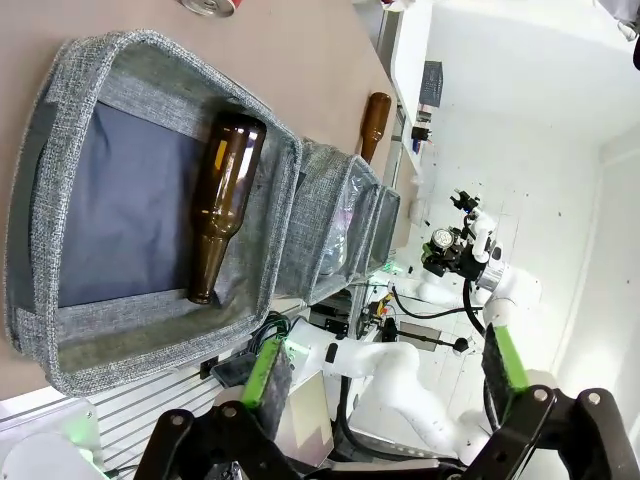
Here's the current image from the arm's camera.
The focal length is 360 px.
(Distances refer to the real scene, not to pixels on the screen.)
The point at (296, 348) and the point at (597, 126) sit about 322.4 centimeters from each other.
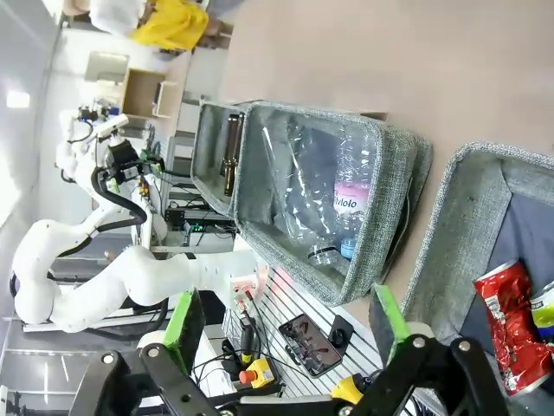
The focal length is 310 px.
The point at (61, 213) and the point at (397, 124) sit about 501.6 centimeters from each other.
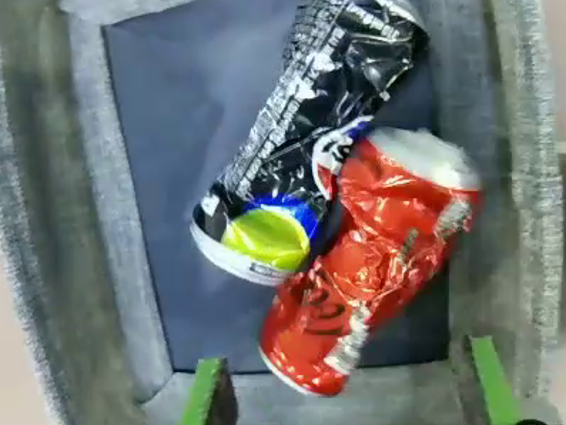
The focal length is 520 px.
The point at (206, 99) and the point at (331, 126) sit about 8.0 centimeters from each other.
